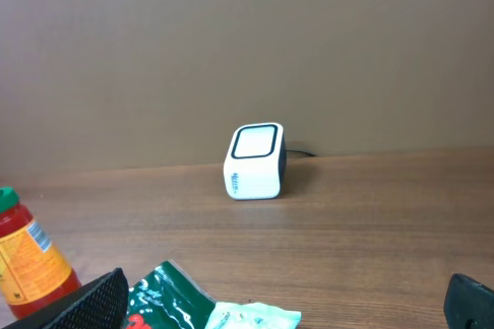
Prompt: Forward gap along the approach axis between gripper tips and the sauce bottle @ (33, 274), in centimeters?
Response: 16.9 cm

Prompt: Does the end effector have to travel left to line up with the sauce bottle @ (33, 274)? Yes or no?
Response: Yes

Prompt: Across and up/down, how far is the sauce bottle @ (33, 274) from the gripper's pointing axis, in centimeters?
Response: Left by 24.5 cm, down by 15.2 cm

